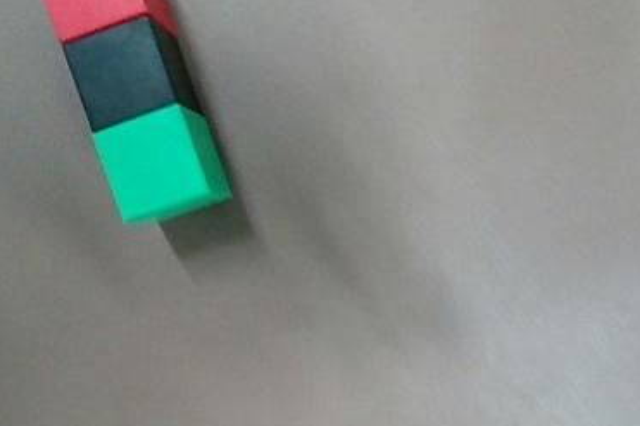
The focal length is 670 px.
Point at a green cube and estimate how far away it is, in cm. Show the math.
Location: (161, 161)
Opposite edges: (144, 114), (179, 215)
Apparent size = √((179 − 144)² + (215 − 114)²) = 107 px
Actual size ≈ 3.8 cm
Depth = focal length × actual size / apparent size = 670 × 3.8 / 107 = 23.8 cm
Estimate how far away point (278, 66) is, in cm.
27.6
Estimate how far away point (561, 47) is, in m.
0.274
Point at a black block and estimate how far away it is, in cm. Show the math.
Location: (126, 66)
Opposite edges: (81, 96), (184, 60)
Apparent size = √((184 − 81)² + (96 − 60)²) = 109 px
Actual size ≈ 4.2 cm
Depth = focal length × actual size / apparent size = 670 × 4.2 / 109 = 25.8 cm
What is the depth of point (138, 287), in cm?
28.5
